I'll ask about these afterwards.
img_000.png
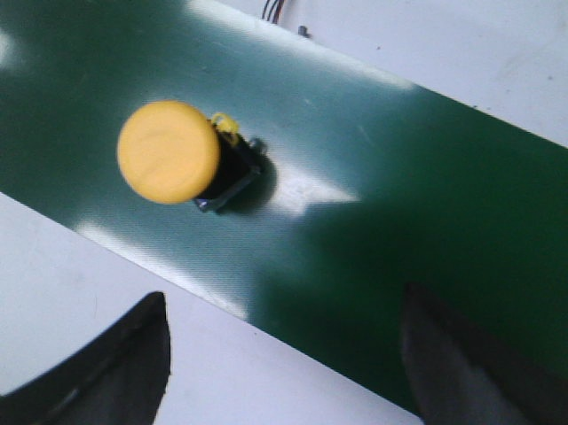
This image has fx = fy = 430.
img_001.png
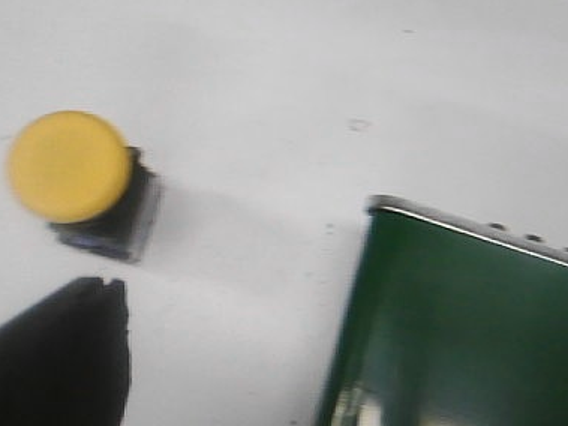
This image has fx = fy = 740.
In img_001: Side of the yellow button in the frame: left.
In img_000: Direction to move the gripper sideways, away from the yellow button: right.
